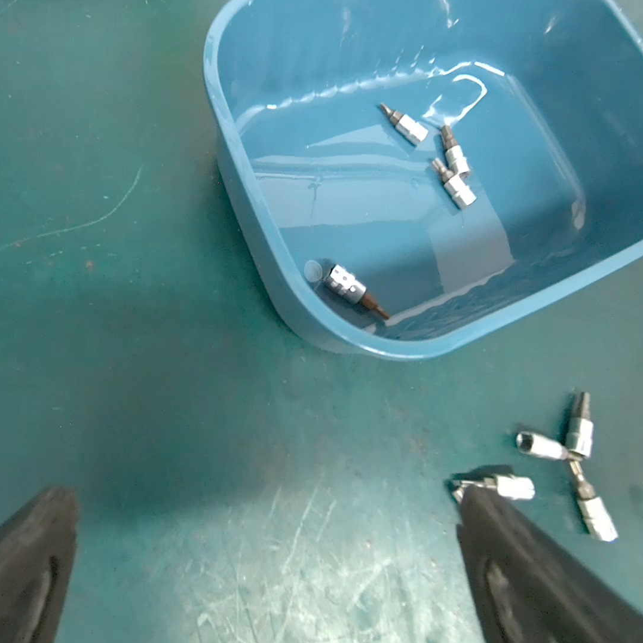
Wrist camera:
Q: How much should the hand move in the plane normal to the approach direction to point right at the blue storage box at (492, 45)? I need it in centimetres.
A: Shift 14.5 centimetres to the right and 10.2 centimetres up.
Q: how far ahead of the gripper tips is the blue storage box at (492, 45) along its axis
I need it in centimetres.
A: Around 23.5 centimetres to go.
